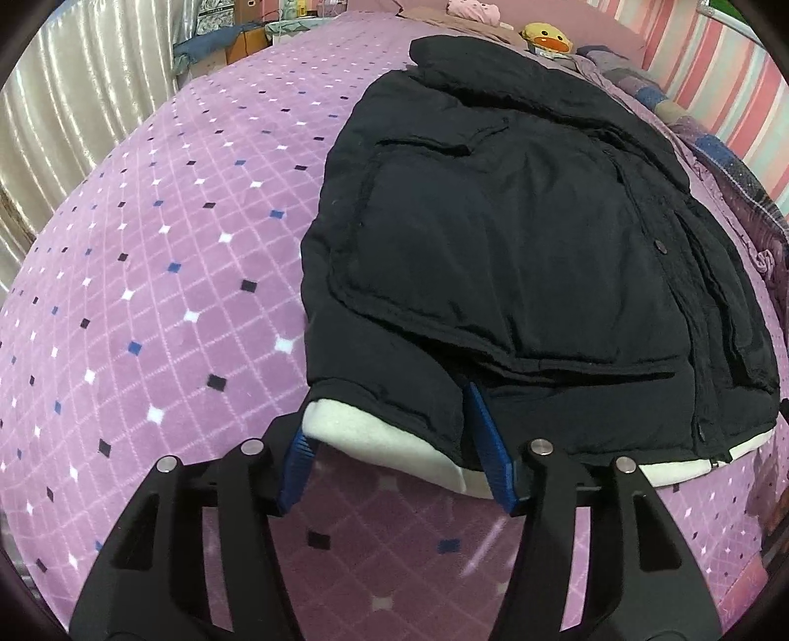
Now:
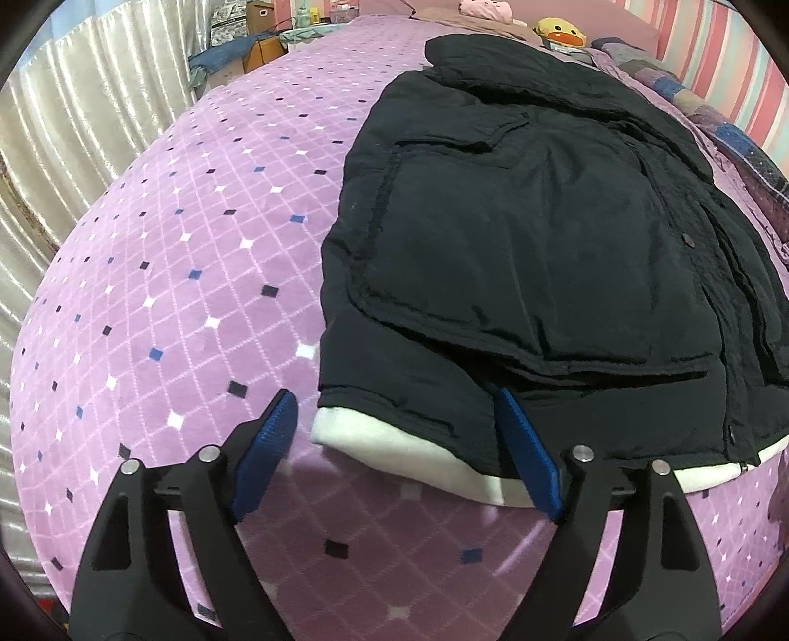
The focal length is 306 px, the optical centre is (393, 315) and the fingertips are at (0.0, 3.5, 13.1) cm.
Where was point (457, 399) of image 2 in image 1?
[433, 392]
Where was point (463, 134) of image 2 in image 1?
[444, 137]
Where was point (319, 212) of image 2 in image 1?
[299, 209]
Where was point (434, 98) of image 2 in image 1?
[417, 99]
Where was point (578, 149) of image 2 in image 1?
[556, 155]
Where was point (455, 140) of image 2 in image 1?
[436, 142]
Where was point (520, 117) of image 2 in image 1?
[500, 122]
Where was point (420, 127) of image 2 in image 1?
[402, 127]
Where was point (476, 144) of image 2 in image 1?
[456, 147]
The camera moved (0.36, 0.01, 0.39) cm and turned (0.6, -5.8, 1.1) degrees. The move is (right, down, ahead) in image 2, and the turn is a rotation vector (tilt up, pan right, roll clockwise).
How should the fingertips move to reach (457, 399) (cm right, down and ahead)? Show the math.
In image 1: (433, 392)
Lens distortion: too large to triangulate
Depth by eye ≈ 10.3 cm
Right of the camera = (x - centre x) × depth / focal length = (457 - 393) × 10.3 / 306 = 2.2 cm
Down from the camera = (y - centre y) × depth / focal length = (399 - 315) × 10.3 / 306 = 2.8 cm
From the fingertips = (right, down, depth) - fingertips = (2.2, 2.8, 10.3) - (0.0, 3.5, 13.1) = (2.2, -0.7, -2.8) cm
Would the fingertips close on that exact spot? maybe
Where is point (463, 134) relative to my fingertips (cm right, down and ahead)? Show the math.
In image 1: (444, 137)
Lens distortion: too large to triangulate
Depth by eye ≈ 16.1 cm
Right of the camera ≈ 4.3 cm
Down from the camera ≈ -11.1 cm
From the fingertips = (right, down, depth) - fingertips = (4.3, -11.1, 16.1) - (0.0, 3.5, 13.1) = (4.3, -14.6, 3.0) cm
Would the fingertips close on that exact spot? no
